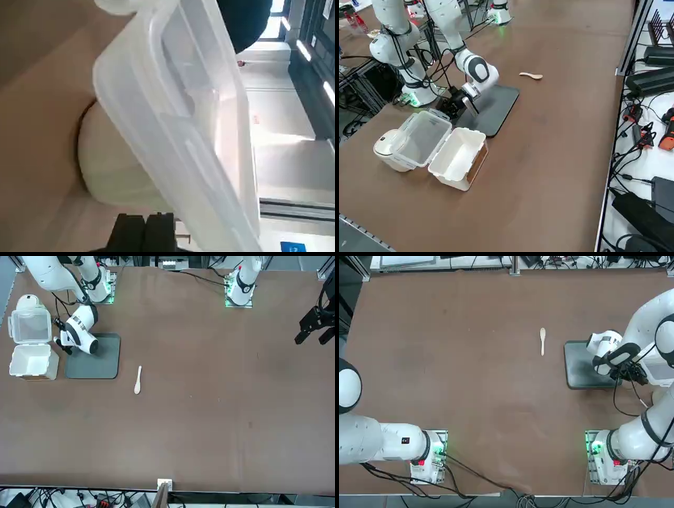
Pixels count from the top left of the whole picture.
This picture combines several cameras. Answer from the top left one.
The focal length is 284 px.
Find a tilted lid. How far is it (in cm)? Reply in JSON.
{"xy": [186, 118], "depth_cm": 10.4}
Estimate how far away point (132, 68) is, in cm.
10.1
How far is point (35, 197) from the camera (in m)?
0.229
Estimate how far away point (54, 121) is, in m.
0.252
